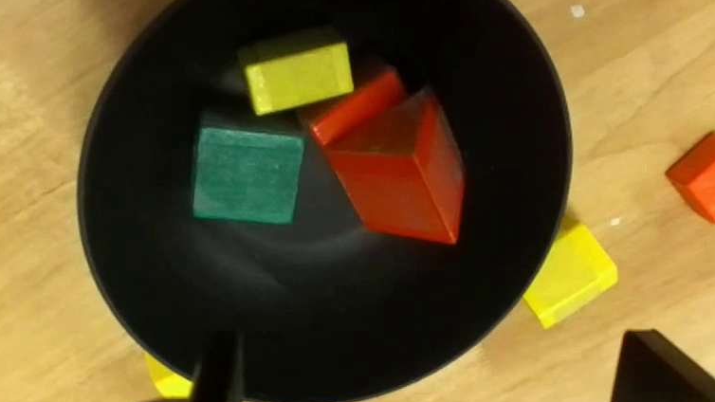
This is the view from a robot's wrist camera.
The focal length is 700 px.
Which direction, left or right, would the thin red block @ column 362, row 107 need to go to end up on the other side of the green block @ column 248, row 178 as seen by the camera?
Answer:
left
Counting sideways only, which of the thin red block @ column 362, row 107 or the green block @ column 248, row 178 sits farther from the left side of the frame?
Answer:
the thin red block
